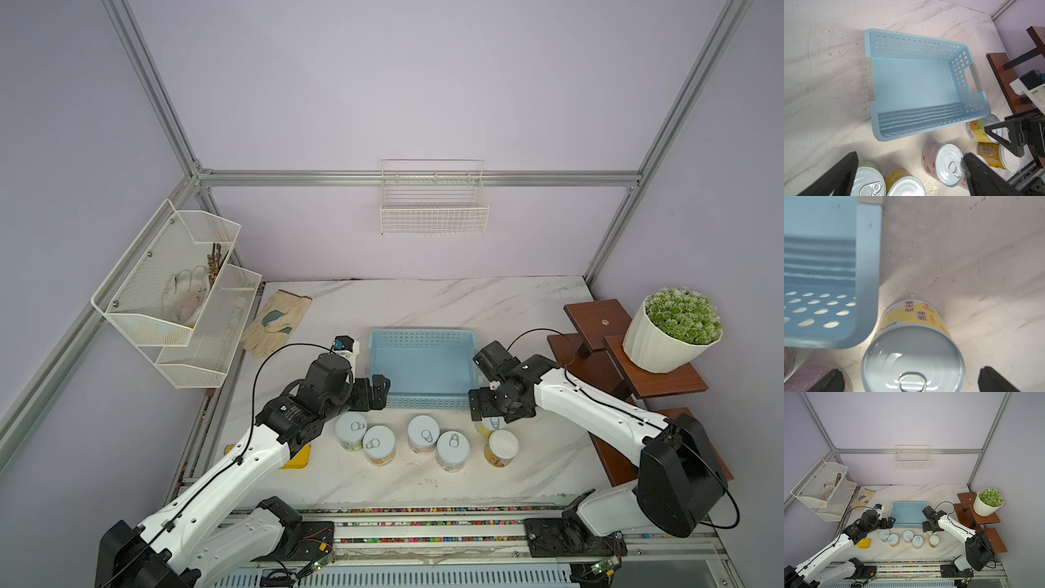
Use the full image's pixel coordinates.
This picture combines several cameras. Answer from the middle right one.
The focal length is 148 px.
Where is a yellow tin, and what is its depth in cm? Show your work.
Pixel: (913, 345)
Edge pixels: (862, 362), (964, 362)
Apparent size = 964 − 862 = 102 px
True size ≈ 7.4 cm
Depth = focal length × true size ÷ apparent size = 148 × 7.4 ÷ 102 = 10.7 cm
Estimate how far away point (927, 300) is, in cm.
15.9
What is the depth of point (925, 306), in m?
0.140
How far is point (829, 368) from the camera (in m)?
0.169
